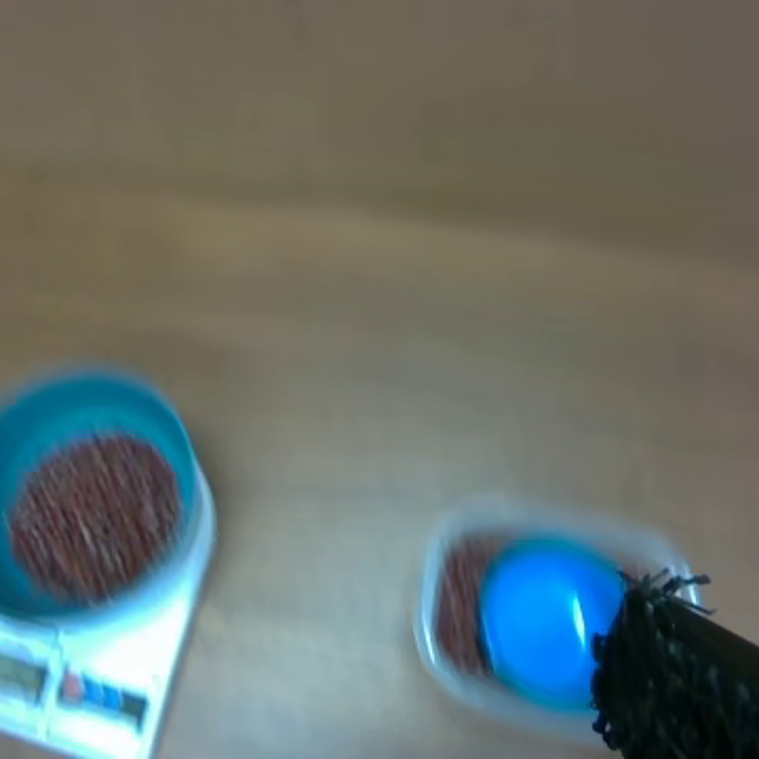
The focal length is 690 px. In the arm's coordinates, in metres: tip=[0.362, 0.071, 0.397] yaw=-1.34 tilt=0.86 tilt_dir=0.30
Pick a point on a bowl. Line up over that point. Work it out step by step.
Bowl: at (79, 403)
Going straight down, the gripper lands at: (334, 678)
Offset right in the image ≈ -0.175 m
Offset up in the image ≈ 0.178 m
Image right, in the arm's axes = (cos(yaw), sin(yaw)) = (cos(-1.34), sin(-1.34)) = (0.229, -0.973)
Image up, in the arm's axes = (-sin(yaw), cos(yaw)) = (0.973, 0.229)
Move = offset right × image right + offset up × image up = -0.175 × (0.229, -0.973) + 0.178 × (0.973, 0.229) = (0.133, 0.211) m
Target = tip + move = (0.362, 0.071) + (0.133, 0.211) = (0.495, 0.282) m
Distance to move = √(0.133² + 0.211²) = 0.249 m
Lined up before moving (within 0.02 m)? 0.249 ≥ 0.02, so no
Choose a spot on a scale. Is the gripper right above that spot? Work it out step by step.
Scale: at (64, 677)
Going straight down, the gripper lands at: (334, 678)
Offset right in the image ≈ -0.182 m
Offset up in the image ≈ -0.001 m
Image right, in the arm's axes = (cos(yaw), sin(yaw)) = (cos(-1.34), sin(-1.34)) = (0.229, -0.973)
Image up, in the arm's axes = (-sin(yaw), cos(yaw)) = (0.973, 0.229)
Move = offset right × image right + offset up × image up = -0.182 × (0.229, -0.973) + (-0.001) × (0.973, 0.229) = (-0.043, 0.177) m
Target = tip + move = (0.362, 0.071) + (-0.043, 0.177) = (0.319, 0.248) m
Distance to move = √((-0.043)² + 0.177²) = 0.182 m
Lined up (within 0.02 m)? 0.182 ≥ 0.02, so no
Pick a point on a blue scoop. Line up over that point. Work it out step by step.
Blue scoop: at (551, 599)
Going straight down, the gripper lands at: (334, 678)
Offset right in the image ≈ 0.140 m
Offset up in the image ≈ 0.045 m
Image right, in the arm's axes = (cos(yaw), sin(yaw)) = (cos(-1.34), sin(-1.34)) = (0.229, -0.973)
Image up, in the arm's axes = (-sin(yaw), cos(yaw)) = (0.973, 0.229)
Move = offset right × image right + offset up × image up = 0.140 × (0.229, -0.973) + 0.045 × (0.973, 0.229) = (0.076, -0.126) m
Target = tip + move = (0.362, 0.071) + (0.076, -0.126) = (0.438, -0.055) m
Distance to move = √(0.076² + (-0.126)²) = 0.147 m
Lined up before moving (within 0.02 m)? 0.147 ≥ 0.02, so no
